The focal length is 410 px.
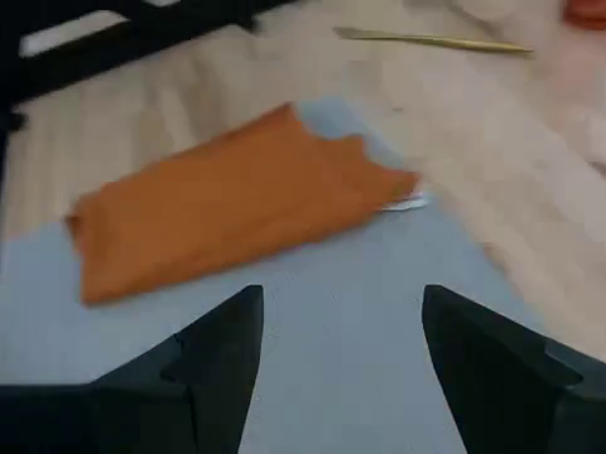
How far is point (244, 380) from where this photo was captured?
84mm

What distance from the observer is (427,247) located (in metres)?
0.302

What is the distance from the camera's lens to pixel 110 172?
41.6cm

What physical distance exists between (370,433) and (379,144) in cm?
23.9

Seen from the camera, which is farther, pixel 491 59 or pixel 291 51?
pixel 291 51

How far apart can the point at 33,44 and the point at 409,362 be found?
0.676 m

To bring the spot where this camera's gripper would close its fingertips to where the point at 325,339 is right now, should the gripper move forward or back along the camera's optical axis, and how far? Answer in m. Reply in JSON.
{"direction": "forward", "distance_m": 0.166}

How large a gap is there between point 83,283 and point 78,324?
32mm

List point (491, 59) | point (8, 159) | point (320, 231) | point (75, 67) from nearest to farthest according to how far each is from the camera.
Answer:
point (320, 231), point (491, 59), point (8, 159), point (75, 67)

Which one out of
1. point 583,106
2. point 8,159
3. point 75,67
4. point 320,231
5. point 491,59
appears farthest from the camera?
point 75,67

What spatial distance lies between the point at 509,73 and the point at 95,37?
1.687ft

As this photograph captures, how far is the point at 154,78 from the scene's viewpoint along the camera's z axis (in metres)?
0.502

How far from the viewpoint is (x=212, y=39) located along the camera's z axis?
0.532 meters

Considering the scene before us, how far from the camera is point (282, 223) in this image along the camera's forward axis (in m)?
0.315

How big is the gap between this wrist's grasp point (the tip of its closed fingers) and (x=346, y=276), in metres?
0.193

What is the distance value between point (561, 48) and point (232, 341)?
1.537 feet

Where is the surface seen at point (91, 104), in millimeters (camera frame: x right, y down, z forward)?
(-257, -149, 495)

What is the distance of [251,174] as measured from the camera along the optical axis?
352 millimetres

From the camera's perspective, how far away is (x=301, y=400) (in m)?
0.255

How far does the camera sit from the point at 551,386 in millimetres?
59

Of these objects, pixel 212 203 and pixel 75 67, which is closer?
pixel 212 203

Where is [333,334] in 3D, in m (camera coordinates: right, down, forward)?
(0.021, 0.073, 0.276)

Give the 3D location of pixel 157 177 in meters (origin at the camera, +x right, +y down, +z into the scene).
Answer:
(-0.131, -0.045, 0.368)

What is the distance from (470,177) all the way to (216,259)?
0.698 feet

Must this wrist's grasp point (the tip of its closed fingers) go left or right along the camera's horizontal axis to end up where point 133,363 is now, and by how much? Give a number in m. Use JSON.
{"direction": "left", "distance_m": 0.037}

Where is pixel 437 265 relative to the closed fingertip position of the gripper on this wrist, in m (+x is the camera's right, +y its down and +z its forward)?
(0.085, 0.008, 0.182)
